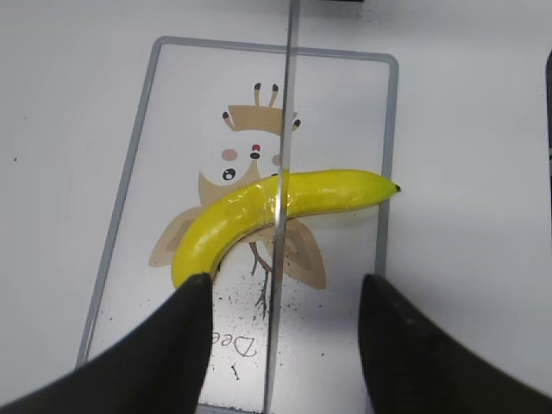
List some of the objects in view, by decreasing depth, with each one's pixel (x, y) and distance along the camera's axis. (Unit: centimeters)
white deer print tray: [208, 124], 36.6 cm
yellow banana: [248, 209], 31.2 cm

